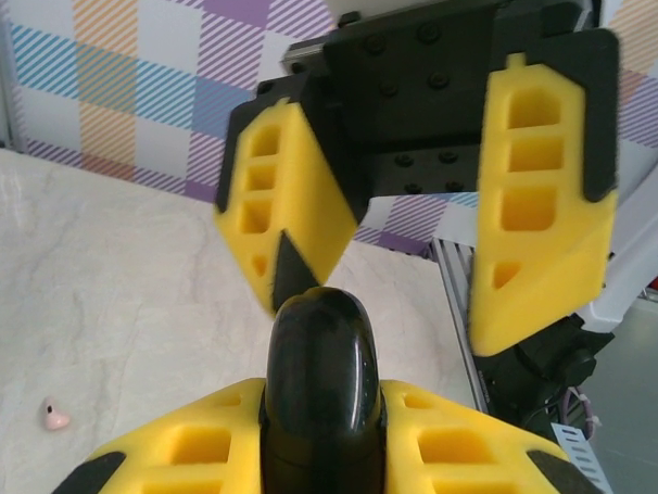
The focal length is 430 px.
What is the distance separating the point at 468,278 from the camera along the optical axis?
66.8cm

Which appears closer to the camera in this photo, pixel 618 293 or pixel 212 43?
pixel 618 293

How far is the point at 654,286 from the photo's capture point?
0.827 meters

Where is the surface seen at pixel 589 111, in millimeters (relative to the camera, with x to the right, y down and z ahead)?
(53, -28, 87)

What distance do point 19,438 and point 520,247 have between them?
0.400m

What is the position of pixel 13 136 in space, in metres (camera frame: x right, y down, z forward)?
(-0.507, -0.178, 0.669)

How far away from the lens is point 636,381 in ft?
1.965

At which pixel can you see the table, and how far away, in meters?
[111, 266], 0.496 meters

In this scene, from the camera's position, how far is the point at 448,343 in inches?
21.81

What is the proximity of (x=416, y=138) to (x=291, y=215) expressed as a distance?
0.062m

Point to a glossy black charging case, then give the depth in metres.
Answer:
(323, 385), 0.066 metres

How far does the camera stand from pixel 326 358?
0.068 meters

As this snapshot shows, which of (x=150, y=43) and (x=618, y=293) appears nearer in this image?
(x=618, y=293)

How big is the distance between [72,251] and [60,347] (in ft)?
0.473

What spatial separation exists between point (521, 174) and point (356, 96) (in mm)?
71

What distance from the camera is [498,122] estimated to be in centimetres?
9.5

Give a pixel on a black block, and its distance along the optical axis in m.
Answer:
[415,65], 0.129 m

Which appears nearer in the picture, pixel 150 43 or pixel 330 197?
pixel 330 197

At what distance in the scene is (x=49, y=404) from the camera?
342mm

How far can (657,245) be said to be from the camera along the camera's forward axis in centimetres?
35.8
